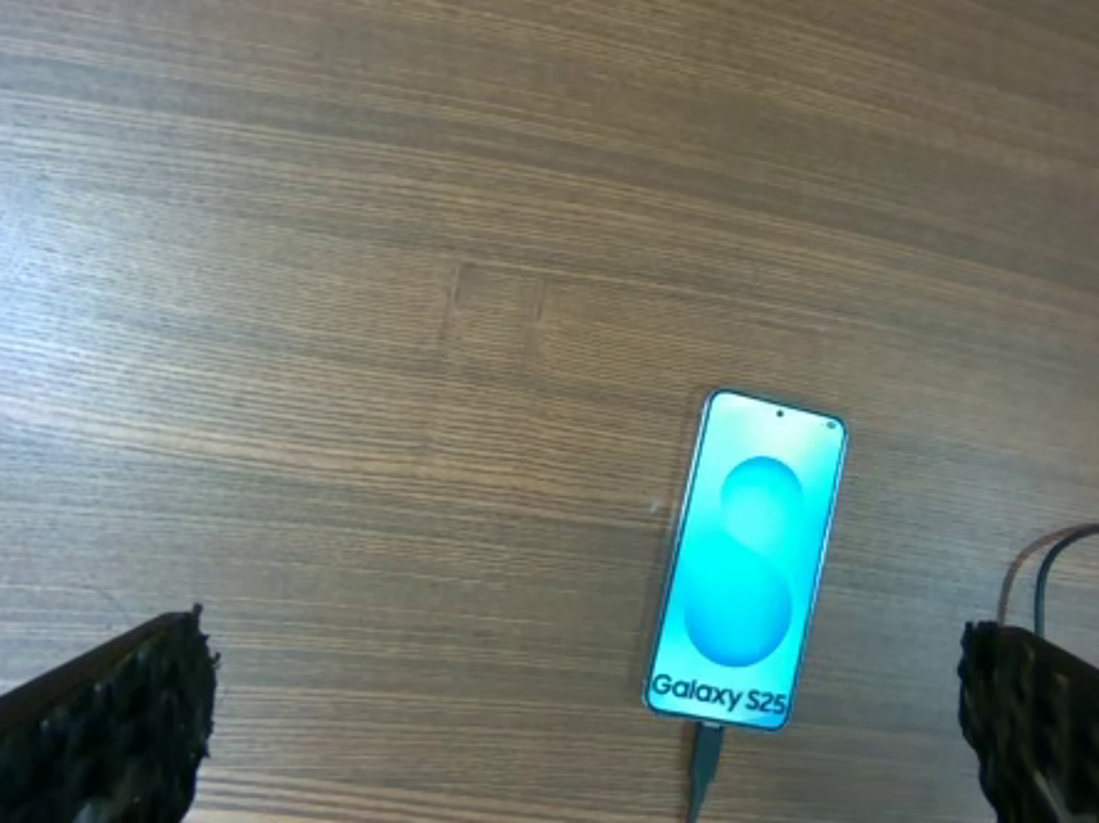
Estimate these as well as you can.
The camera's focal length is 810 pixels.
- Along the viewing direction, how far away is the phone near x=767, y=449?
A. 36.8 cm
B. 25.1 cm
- A
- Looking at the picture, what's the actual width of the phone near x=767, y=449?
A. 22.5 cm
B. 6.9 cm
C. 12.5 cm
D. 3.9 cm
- B
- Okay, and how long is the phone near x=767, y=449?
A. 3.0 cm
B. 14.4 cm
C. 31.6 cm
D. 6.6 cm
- B
